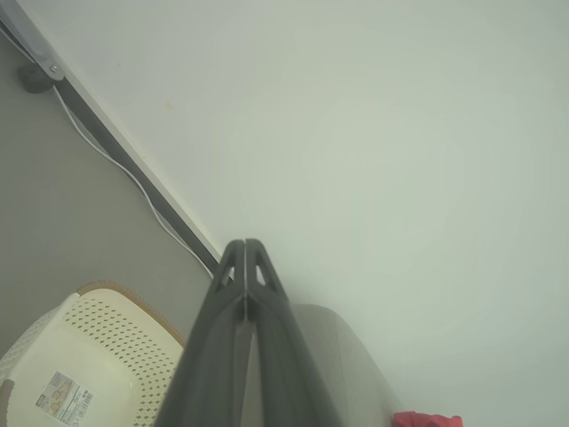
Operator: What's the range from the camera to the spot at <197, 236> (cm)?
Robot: 82.2
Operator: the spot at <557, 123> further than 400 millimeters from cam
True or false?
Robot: True
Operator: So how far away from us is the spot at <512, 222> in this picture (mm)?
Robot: 734
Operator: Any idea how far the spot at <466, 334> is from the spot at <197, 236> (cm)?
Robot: 91.9
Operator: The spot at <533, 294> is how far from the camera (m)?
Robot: 0.850
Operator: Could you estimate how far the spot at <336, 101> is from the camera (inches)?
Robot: 24.1
